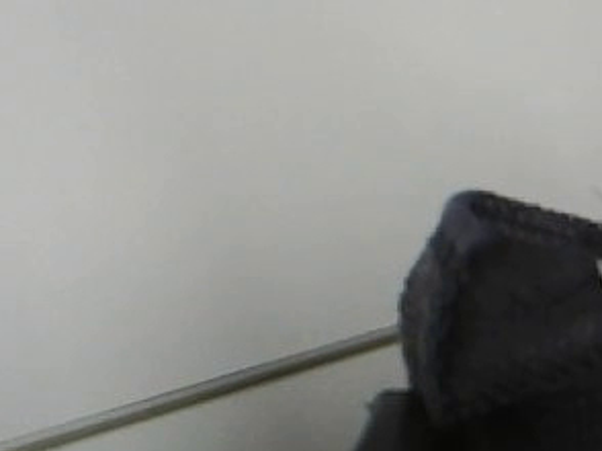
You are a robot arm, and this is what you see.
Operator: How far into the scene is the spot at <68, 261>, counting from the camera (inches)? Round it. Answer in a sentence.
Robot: The scene depth at the spot at <68, 261> is 9 inches.
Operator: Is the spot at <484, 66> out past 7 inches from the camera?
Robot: yes
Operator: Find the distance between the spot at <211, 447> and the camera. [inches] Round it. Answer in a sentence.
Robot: The spot at <211, 447> lies at roughly 8 inches from the camera.
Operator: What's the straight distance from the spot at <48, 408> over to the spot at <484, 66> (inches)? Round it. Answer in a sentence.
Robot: Taking depth into account, the spot at <48, 408> and the spot at <484, 66> are 5 inches apart.
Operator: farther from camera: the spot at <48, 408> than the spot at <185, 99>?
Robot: no
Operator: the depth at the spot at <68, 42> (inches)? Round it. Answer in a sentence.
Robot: Looking through the camera, the spot at <68, 42> is about 10 inches away.
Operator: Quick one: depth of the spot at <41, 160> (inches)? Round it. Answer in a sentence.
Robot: The range from the camera to the spot at <41, 160> is 10 inches.
